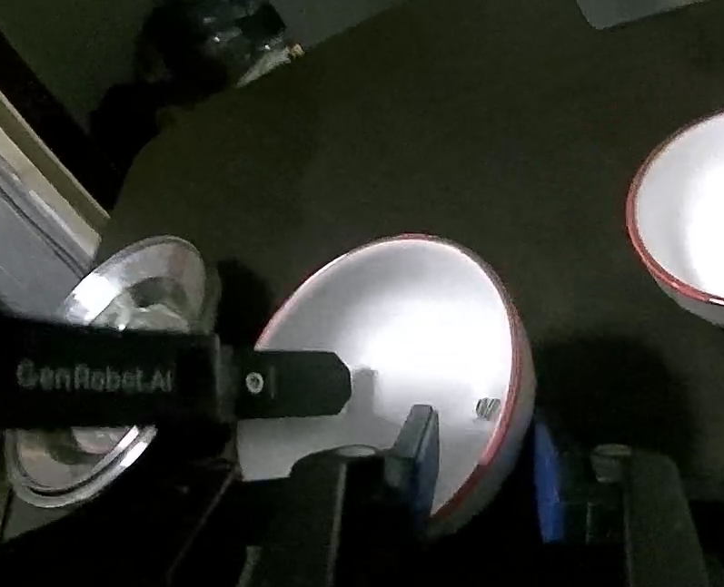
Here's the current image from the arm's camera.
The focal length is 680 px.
closest to cam between the surface at (632,43) and the surface at (262,4)? Answer in a sentence.
Answer: Between the surface at (632,43) and the surface at (262,4), the one more in the foreground is the surface at (632,43).
Can you estimate how far the surface at (109,275) is from the surface at (411,298)? Use meters. Answer in a sentence.
Answer: The 3D distance between the surface at (411,298) and the surface at (109,275) comes to 0.261 m.
What depth does the camera see the surface at (81,95) at? Use meters. Answer in a sentence.
Answer: By my estimate, the surface at (81,95) is 1.600 m from the camera.
What's the as-the-crow-flies distance from the surface at (335,382) to the surface at (262,4)? Use meters. Answer in a sentence.
Answer: Taking depth into account, the surface at (335,382) and the surface at (262,4) are 1.627 m apart.
what is distance of the surface at (411,298) to the camera
Use meters. Answer in a sentence.
Answer: From the viewpoint of this photo, the surface at (411,298) is 0.181 m away.
